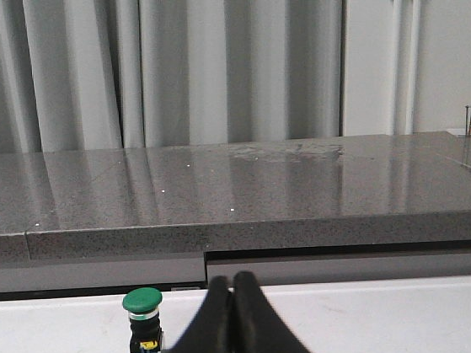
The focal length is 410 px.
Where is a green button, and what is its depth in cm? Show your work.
Pixel: (143, 299)
Edge pixels: (123, 300), (161, 300)
Size in pixels = 161 − 123 = 38 px
Physical size ≈ 3.7 cm
Distance from the camera = focal length × physical size / size in pixels = 410 × 3.7 / 38 = 39.9 cm
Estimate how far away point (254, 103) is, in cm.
113.3
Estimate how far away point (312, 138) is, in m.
1.124
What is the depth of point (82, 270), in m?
0.561
